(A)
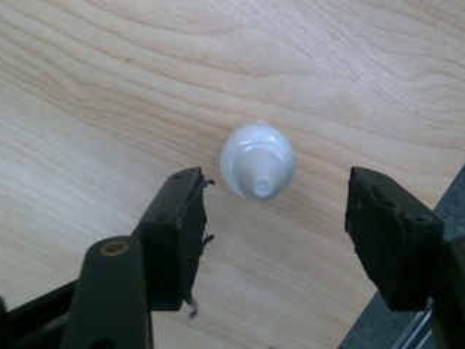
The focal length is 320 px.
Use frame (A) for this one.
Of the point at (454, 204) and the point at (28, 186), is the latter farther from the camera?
Nope.
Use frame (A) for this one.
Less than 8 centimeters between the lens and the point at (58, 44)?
Nope.
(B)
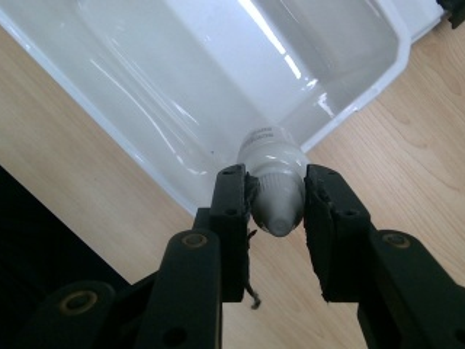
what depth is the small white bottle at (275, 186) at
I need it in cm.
10.0
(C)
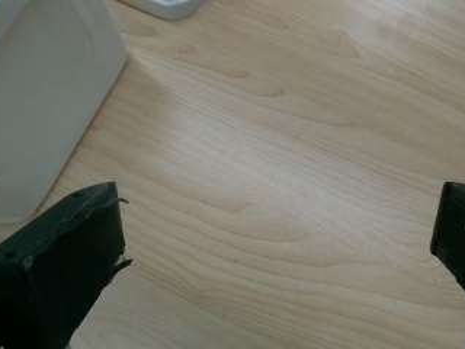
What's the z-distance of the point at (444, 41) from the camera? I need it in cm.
27.4
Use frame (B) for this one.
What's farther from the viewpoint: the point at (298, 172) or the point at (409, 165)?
point at (409, 165)
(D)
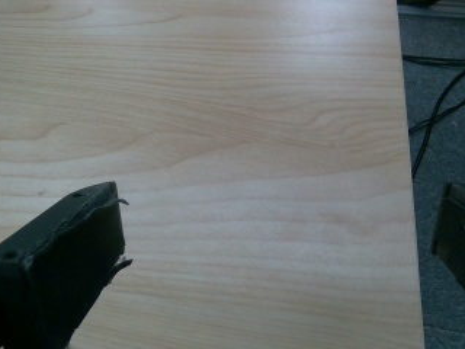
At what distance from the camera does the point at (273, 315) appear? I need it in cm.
13.7
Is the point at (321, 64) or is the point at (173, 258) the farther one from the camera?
point at (321, 64)
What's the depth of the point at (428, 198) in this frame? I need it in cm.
78.8
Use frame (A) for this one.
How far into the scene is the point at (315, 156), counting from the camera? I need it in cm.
17.4
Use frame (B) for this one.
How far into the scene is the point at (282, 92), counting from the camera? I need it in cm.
31.5
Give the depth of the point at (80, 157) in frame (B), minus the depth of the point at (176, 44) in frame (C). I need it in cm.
7.3
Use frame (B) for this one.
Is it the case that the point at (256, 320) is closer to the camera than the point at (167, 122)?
Nope.
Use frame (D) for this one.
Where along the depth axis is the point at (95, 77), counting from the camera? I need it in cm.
20.3
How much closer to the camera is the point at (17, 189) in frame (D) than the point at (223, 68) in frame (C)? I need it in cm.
9.0
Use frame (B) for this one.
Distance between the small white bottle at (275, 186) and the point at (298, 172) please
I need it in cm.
1.7
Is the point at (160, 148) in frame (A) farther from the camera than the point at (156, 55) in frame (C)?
Nope.
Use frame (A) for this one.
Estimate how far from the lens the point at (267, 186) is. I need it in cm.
10.5
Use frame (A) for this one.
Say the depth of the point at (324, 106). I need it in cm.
16.8
